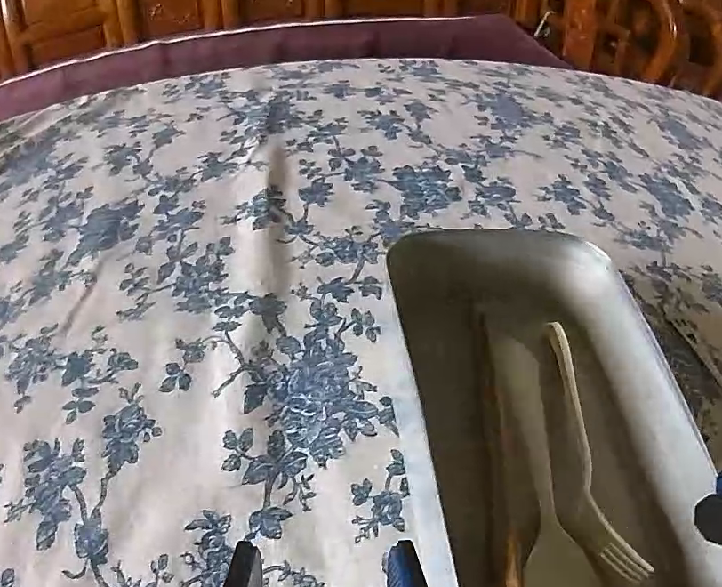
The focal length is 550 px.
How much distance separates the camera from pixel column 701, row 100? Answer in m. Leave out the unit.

0.678

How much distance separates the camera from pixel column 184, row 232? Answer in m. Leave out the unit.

0.358

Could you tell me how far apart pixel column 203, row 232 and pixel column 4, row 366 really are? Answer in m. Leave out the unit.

0.155

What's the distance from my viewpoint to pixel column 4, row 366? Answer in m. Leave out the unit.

0.272

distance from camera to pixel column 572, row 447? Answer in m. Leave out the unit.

0.246

